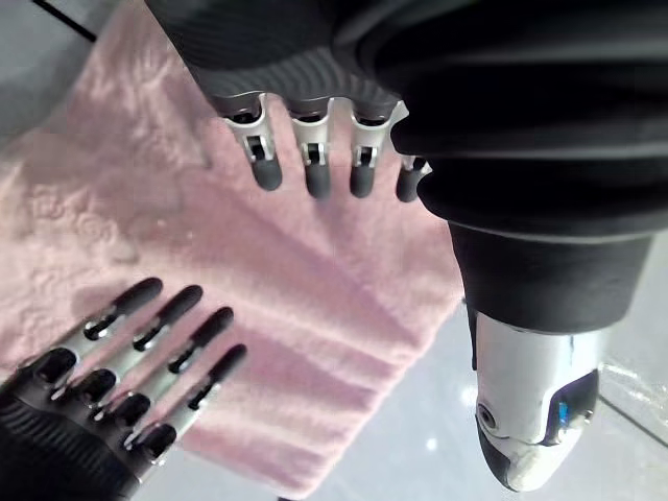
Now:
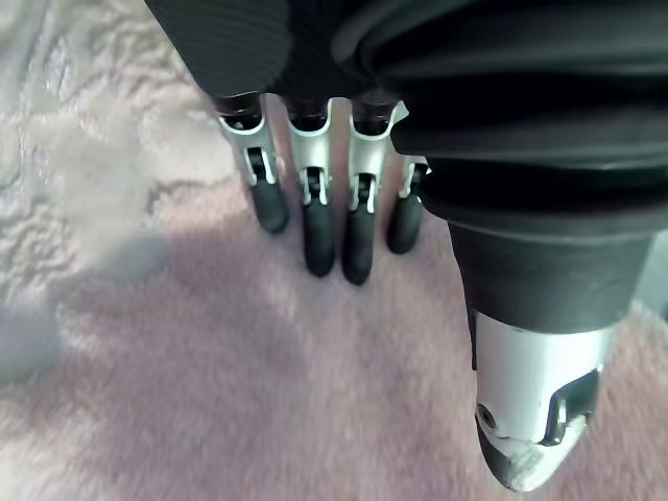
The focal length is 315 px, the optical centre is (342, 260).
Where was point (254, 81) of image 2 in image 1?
on the gripper
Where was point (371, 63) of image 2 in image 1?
on the gripper
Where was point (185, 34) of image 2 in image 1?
on the gripper
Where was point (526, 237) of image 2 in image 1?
on the gripper
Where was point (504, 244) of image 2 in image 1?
on the gripper
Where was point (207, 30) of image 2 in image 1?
on the gripper
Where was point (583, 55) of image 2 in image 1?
on the gripper
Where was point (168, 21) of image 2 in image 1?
on the gripper
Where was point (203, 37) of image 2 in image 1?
on the gripper
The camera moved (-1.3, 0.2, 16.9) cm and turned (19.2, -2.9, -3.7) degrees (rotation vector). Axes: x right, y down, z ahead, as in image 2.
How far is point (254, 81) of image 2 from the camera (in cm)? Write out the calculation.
Match in image 1: it moves with the camera, so can't triangulate
Depth by eye ≈ 9.7 cm
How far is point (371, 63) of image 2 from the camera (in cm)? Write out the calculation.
Match in image 1: it moves with the camera, so can't triangulate
Depth by eye ≈ 7.2 cm
